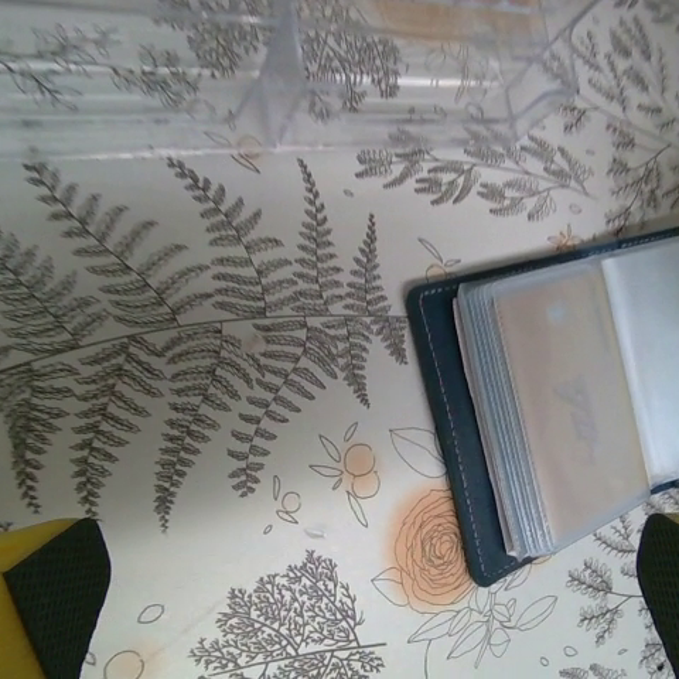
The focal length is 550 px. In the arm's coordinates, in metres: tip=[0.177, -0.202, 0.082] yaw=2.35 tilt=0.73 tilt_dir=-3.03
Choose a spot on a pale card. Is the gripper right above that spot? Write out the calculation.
Pale card: at (569, 396)
Where the gripper would land: (250, 485)
Error right in the image ≈ 0.110 m
Error up in the image ≈ 0.023 m
Image right, in the arm's axes = (cos(yaw), sin(yaw)) = (cos(2.35), sin(2.35)) = (-0.703, 0.711)
Image up, in the arm's axes = (-sin(yaw), cos(yaw)) = (-0.711, -0.703)
Move = error right · image right + error up · image up = 0.110 · (-0.703, 0.711) + 0.023 · (-0.711, -0.703) = (-0.094, 0.062) m
New position = tip + move = (0.177, -0.202) + (-0.094, 0.062) = (0.083, -0.140) m
Length of the move = √((-0.094)² + 0.062²) = 0.113 m
Lined up (within 0.02 m)? 0.113 ≥ 0.02, so no
